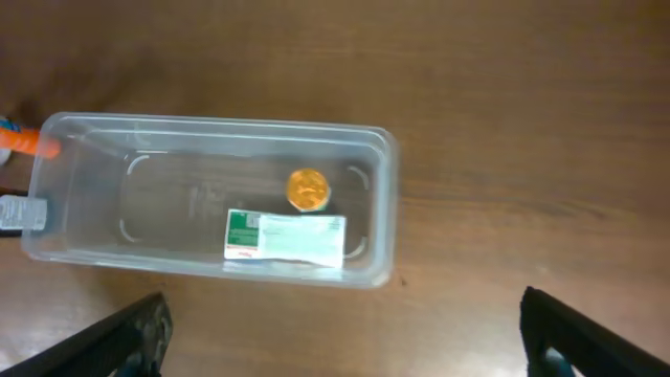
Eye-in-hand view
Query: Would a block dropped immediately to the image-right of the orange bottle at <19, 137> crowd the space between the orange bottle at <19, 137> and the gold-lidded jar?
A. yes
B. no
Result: A. yes
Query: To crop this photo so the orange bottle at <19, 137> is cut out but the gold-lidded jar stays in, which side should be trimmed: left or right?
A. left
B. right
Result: A. left
